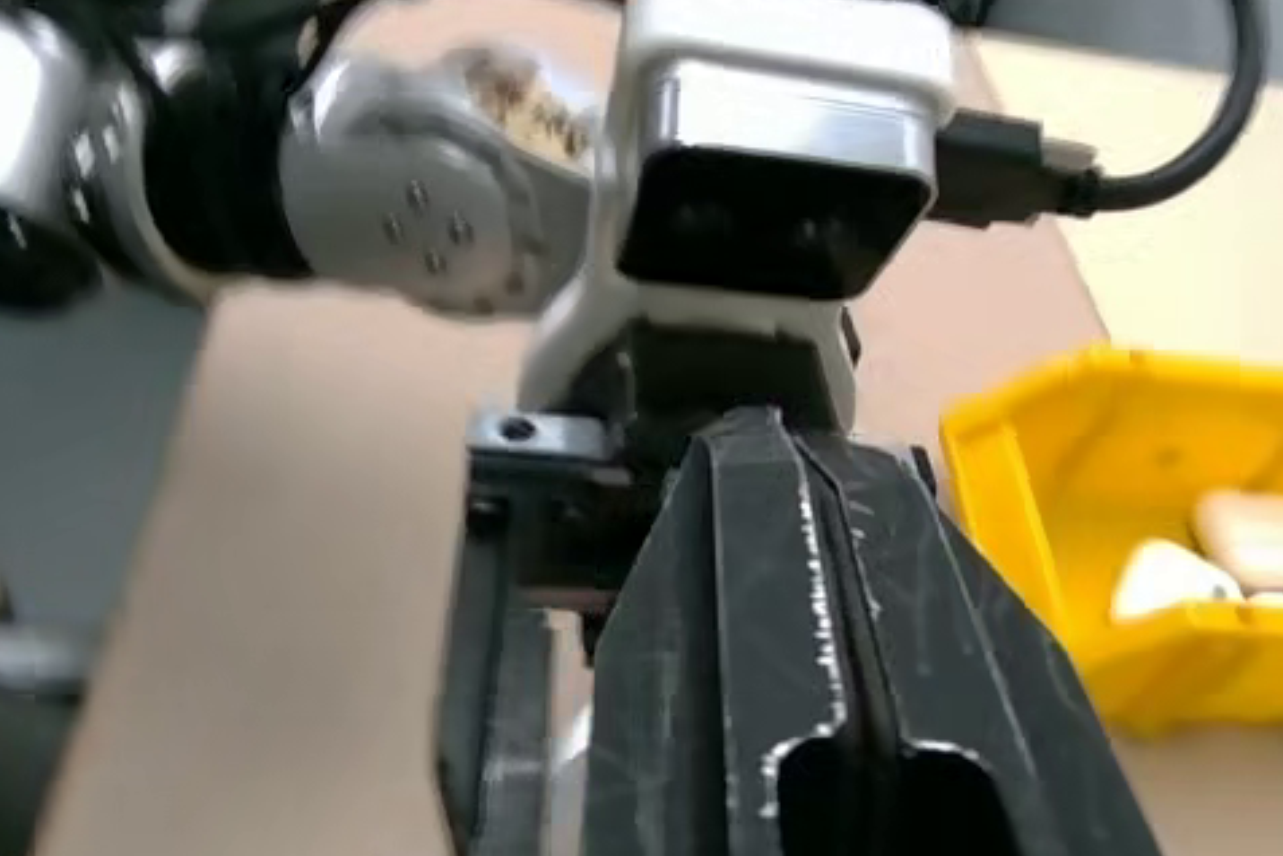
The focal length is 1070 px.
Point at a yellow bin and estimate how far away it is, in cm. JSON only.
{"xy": [1079, 461], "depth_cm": 38.2}
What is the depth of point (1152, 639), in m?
0.309
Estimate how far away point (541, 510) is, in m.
0.162
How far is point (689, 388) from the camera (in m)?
0.171
